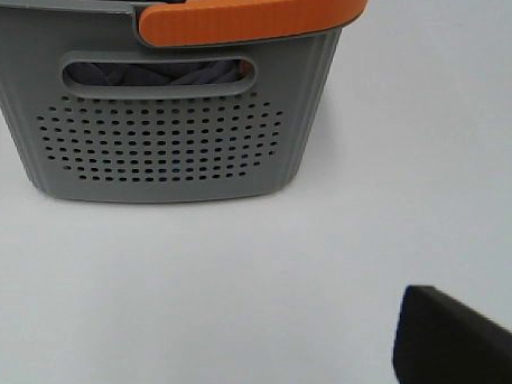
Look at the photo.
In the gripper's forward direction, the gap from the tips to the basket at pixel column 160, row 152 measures 28.2 centimeters.
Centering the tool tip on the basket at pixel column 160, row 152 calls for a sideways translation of 0.9 centimeters left.
